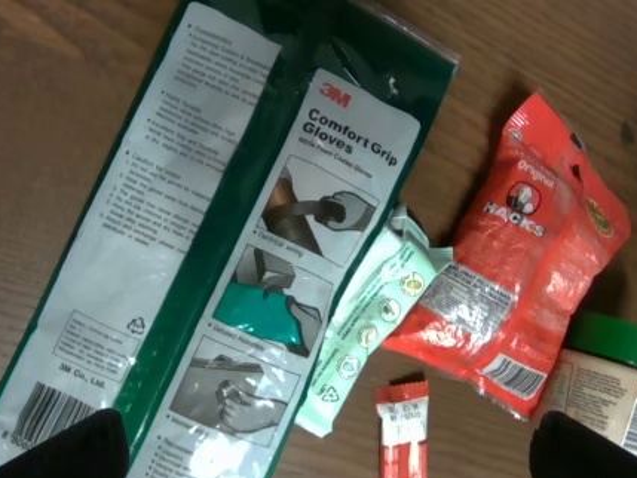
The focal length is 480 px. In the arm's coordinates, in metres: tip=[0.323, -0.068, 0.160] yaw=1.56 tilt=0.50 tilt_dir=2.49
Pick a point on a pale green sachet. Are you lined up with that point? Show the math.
Pale green sachet: at (367, 318)
Spot straight below the gripper: (231, 320)
Gap right in the picture: about 0.071 m
Gap up in the picture: about -0.003 m
Picture right, in the arm's axes = (cos(yaw), sin(yaw)) = (cos(1.56), sin(1.56)) = (0.011, 1.000)
Picture up, in the arm's axes = (-sin(yaw), cos(yaw)) = (-1.000, 0.011)
Move = gap right * picture right + gap up * picture up = 0.071 * (0.011, 1.000) + (-0.003) * (-1.000, 0.011) = (0.004, 0.071) m
Target = tip + move = (0.323, -0.068) + (0.004, 0.071) = (0.327, 0.003) m
Length of the move = sqrt(0.004^2 + 0.071^2) = 0.071 m
Lined up (within 0.02 m)? 0.071 >= 0.02, so no
